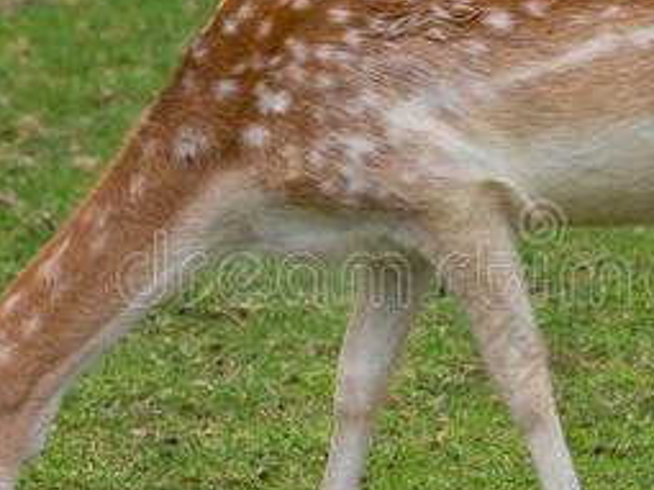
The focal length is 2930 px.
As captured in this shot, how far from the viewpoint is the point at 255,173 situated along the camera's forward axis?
6741 mm

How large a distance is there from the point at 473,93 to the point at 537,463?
0.85 m

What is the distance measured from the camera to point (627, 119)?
21.8 feet

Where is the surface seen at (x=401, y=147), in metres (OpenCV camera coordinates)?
(0.17, -0.22, 6.60)

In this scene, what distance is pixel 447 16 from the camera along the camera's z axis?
670cm

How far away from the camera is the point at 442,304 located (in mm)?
9531

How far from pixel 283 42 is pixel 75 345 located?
85 centimetres

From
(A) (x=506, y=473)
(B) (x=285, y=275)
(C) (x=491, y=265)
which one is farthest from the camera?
(B) (x=285, y=275)

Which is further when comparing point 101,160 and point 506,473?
point 101,160

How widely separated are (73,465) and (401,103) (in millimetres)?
2062

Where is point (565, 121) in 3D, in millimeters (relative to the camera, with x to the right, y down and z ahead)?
(543, -280, 6666)

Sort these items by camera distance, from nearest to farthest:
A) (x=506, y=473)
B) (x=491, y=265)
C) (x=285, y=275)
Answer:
(x=491, y=265)
(x=506, y=473)
(x=285, y=275)

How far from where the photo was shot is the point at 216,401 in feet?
28.6

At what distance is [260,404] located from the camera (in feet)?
28.6

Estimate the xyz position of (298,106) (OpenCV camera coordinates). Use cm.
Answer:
(-6, -32, 670)

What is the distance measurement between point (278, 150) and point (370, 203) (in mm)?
249

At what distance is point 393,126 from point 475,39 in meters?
0.28

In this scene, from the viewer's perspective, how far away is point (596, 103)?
262 inches

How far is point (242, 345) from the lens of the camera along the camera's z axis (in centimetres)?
922

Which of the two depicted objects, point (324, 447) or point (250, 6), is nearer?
point (250, 6)

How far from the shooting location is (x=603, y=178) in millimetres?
6732

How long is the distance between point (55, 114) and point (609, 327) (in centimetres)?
285
